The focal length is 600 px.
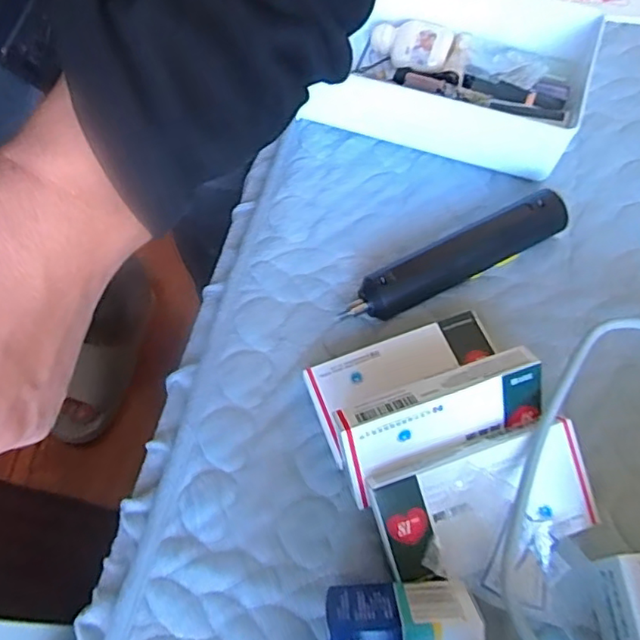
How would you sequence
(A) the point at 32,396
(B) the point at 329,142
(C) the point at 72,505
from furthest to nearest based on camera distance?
(C) the point at 72,505 → (B) the point at 329,142 → (A) the point at 32,396

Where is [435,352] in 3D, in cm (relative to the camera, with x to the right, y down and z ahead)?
(7.7, 2.2, 39.7)

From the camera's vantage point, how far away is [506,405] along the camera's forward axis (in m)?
0.355

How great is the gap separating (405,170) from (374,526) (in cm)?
28.1

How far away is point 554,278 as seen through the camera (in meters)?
0.438

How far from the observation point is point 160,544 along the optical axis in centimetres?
35.2

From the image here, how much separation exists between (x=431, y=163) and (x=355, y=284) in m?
0.127

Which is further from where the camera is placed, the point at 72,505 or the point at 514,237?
the point at 72,505

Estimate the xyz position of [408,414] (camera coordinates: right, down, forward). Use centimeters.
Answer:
(5.0, 5.4, 33.7)

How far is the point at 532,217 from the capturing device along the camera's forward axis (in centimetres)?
45.0

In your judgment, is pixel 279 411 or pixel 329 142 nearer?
pixel 279 411

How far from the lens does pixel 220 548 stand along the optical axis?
1.161ft

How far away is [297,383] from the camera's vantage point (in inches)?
16.09

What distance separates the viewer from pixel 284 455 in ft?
1.268

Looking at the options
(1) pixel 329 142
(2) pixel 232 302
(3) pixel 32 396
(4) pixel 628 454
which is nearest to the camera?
(3) pixel 32 396

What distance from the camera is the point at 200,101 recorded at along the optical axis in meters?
0.202

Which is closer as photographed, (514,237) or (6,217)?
(6,217)

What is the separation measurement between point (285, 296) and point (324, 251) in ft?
0.164

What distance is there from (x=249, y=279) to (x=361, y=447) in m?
0.163

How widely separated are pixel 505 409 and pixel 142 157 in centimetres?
25.6

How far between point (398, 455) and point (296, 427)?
0.077m

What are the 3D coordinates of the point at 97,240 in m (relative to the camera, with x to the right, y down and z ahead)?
(-0.079, -0.028, 0.211)

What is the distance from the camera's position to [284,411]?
1.312 feet
